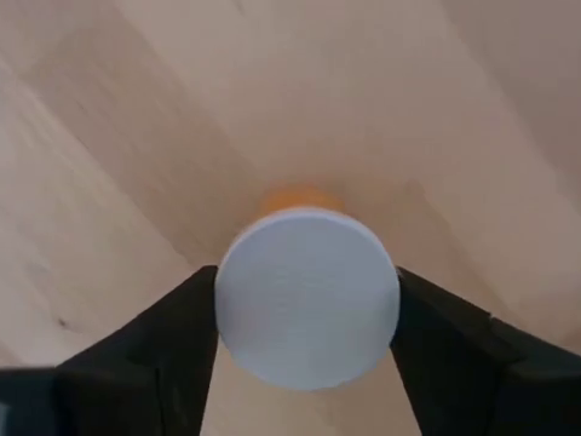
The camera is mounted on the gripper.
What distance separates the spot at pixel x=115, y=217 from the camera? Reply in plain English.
Relative to the camera, the spot at pixel x=115, y=217 sits at a depth of 16.3cm.
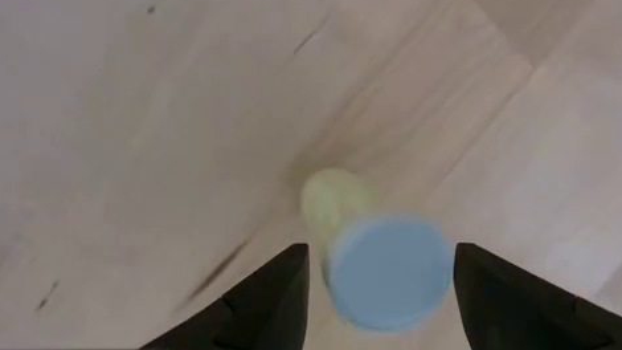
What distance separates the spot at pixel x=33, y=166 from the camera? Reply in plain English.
Relative to the camera, the spot at pixel x=33, y=166 sits at a depth of 12.9cm.
